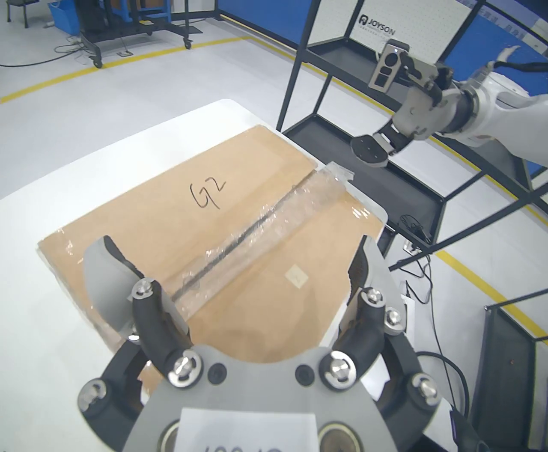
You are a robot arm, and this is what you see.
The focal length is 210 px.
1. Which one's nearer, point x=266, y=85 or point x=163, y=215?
point x=163, y=215
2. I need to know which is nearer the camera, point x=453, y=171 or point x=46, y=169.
point x=46, y=169
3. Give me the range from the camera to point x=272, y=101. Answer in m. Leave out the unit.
1.90
